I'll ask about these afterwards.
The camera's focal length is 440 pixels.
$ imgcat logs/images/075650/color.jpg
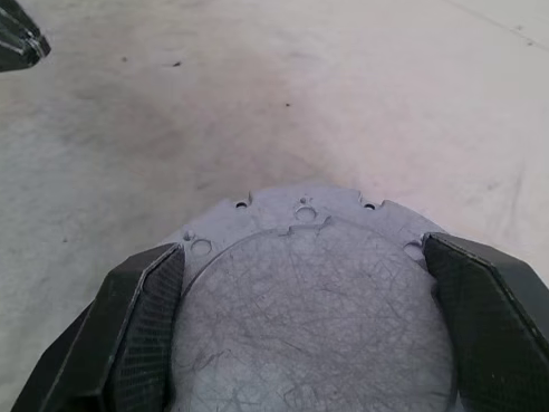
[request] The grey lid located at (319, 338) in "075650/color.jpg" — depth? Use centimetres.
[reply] Around 8.3 cm.
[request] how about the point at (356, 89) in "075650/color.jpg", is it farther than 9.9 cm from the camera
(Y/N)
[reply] Y
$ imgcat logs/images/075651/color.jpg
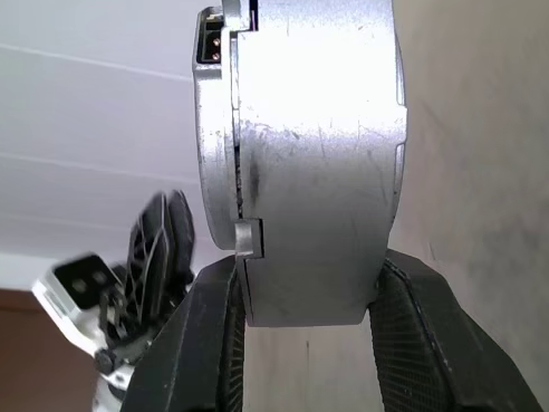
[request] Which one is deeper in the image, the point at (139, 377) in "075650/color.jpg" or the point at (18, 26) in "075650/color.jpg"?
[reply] The point at (18, 26) in "075650/color.jpg" is more distant.
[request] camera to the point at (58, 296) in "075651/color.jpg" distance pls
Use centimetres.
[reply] Roughly 29.2 cm from the viewpoint.
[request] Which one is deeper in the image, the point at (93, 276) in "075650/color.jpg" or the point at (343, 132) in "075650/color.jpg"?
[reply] The point at (343, 132) in "075650/color.jpg" is the more distant one.
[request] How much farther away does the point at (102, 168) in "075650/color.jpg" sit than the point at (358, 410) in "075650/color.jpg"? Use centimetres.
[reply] Approximately 4.6 cm.
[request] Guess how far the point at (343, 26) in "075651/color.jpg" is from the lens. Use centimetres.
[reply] The point at (343, 26) in "075651/color.jpg" sits about 7.9 cm away.
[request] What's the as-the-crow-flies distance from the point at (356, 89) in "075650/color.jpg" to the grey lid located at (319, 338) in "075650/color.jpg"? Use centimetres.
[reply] That's roughly 9.8 cm.
